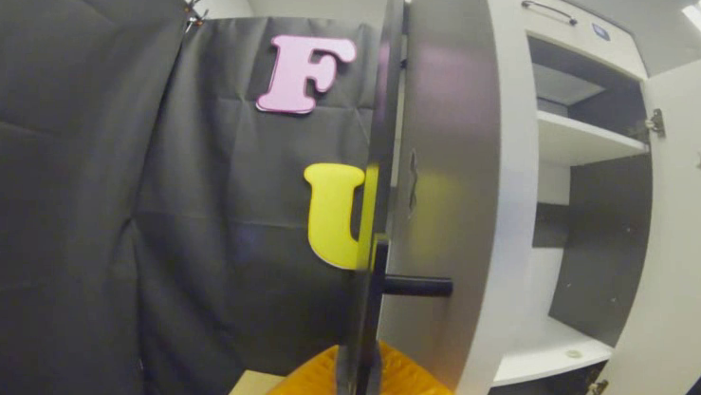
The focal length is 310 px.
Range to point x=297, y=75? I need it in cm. It's roughly 72.4cm from the lens.
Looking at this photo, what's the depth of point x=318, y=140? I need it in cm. Point x=318, y=140 sits about 68.5cm away.
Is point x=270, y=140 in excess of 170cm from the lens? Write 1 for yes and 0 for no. 0
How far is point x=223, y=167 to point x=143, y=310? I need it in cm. They're about 52.0cm apart.
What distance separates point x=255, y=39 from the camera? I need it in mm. It's 702mm away.
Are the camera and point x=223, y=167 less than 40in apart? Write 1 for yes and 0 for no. 1
